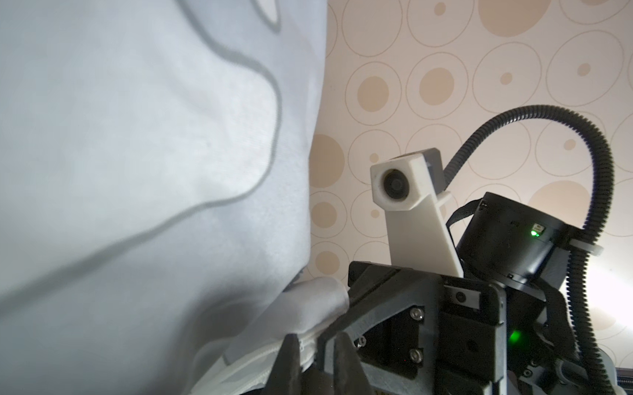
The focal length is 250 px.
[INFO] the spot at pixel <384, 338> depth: 6.1 in
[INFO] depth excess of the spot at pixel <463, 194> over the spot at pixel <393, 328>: 12.3 in
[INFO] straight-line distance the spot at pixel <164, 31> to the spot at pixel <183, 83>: 0.3 in
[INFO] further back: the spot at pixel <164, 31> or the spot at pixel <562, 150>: the spot at pixel <562, 150>
